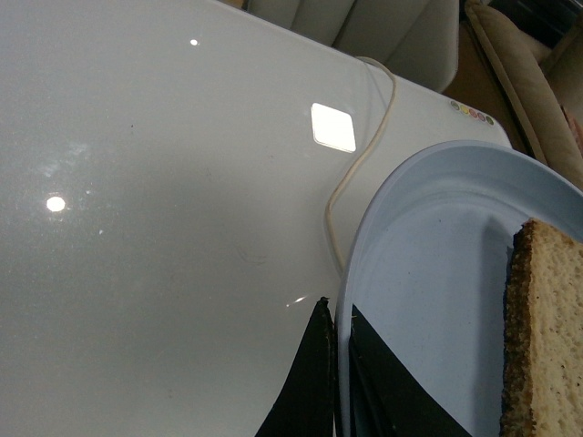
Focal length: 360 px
Prompt: Where in the image do you see the plate, and how far from the camera (in cm)? (Use NOT_FOUND if it's out of view.)
Response: x=429, y=265, 13.6 centimetres

Prompt: Give me the range from the camera to pixel x=493, y=367.
Response: It's 12.7 centimetres away.

